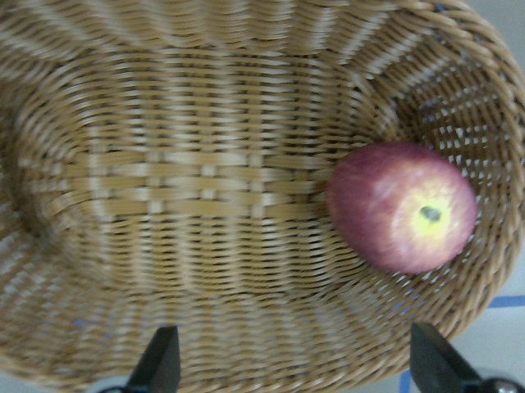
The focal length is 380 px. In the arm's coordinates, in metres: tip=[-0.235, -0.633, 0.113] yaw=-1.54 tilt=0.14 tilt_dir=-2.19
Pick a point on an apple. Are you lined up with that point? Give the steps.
Apple: at (402, 204)
Where the gripper would land: (263, 249)
Error right in the picture ~ 0.067 m
Error up in the picture ~ 0.044 m
Picture right, in the arm's axes = (cos(yaw), sin(yaw)) = (cos(-1.54), sin(-1.54)) = (0.031, -1.000)
Picture up, in the arm's axes = (-sin(yaw), cos(yaw)) = (1.000, 0.031)
Move = error right * picture right + error up * picture up = 0.067 * (0.031, -1.000) + 0.044 * (1.000, 0.031) = (0.046, -0.066) m
New position = tip + move = (-0.235, -0.633) + (0.046, -0.066) = (-0.189, -0.699) m
Length of the move = sqrt(0.046**2 + (-0.066)**2) = 0.080 m
Lined up (within 0.02 m)? 0.080 >= 0.02, so no
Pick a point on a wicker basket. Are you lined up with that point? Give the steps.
Wicker basket: at (175, 133)
Where the gripper would land: (263, 249)
Error right in the picture ~ -0.054 m
Error up in the picture ~ 0.084 m
Picture right, in the arm's axes = (cos(yaw), sin(yaw)) = (cos(-1.54), sin(-1.54)) = (0.031, -1.000)
Picture up, in the arm's axes = (-sin(yaw), cos(yaw)) = (1.000, 0.031)
Move = error right * picture right + error up * picture up = -0.054 * (0.031, -1.000) + 0.084 * (1.000, 0.031) = (0.082, 0.057) m
New position = tip + move = (-0.235, -0.633) + (0.082, 0.057) = (-0.153, -0.576) m
Length of the move = sqrt(0.082**2 + 0.057**2) = 0.100 m
Lined up (within 0.02 m)? 0.100 >= 0.02, so no
